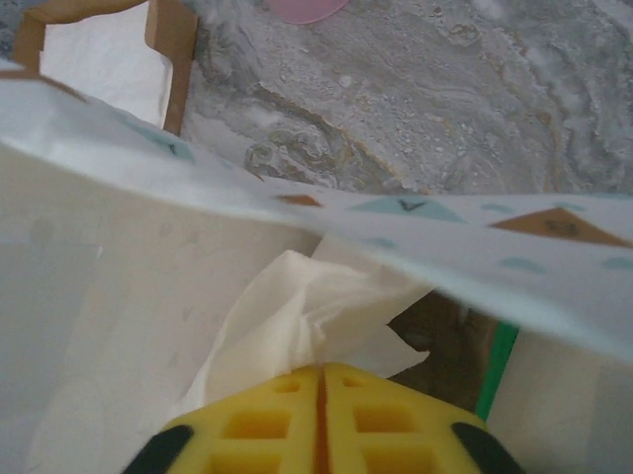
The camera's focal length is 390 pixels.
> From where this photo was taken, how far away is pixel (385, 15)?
31.1 centimeters
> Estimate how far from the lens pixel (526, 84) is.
26.2 centimeters
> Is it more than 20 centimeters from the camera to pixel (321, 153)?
yes
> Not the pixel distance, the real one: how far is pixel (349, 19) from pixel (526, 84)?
15.4 centimeters
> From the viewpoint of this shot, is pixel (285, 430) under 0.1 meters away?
yes
